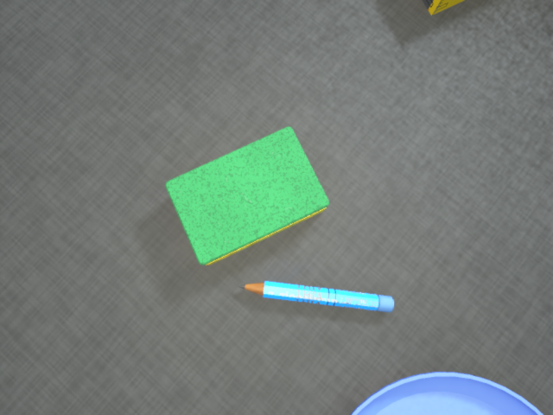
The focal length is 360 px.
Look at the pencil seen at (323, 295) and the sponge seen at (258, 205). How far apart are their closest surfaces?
Roughly 21 millimetres.
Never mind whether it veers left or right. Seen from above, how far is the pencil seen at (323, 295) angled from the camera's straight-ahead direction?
Roughly 83 degrees.
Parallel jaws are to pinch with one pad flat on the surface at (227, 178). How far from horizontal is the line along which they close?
Roughly 90 degrees.
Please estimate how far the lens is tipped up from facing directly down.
Roughly 9 degrees.
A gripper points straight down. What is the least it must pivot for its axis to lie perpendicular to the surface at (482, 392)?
Roughly 26 degrees.
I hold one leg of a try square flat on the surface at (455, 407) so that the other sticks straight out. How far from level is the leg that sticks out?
Roughly 90 degrees.
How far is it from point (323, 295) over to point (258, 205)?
Roughly 74 millimetres.
